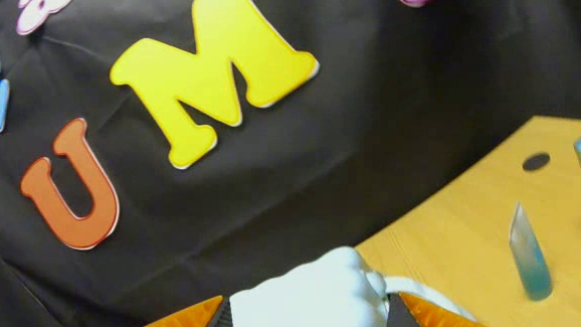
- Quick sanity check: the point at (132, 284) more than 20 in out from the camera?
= Yes.
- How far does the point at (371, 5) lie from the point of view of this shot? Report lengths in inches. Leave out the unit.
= 19.4
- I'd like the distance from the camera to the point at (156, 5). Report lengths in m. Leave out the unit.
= 0.528
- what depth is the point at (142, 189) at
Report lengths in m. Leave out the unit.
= 0.579
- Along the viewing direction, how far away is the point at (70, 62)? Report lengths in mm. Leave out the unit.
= 560
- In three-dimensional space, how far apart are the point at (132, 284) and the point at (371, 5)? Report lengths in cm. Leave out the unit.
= 81.3
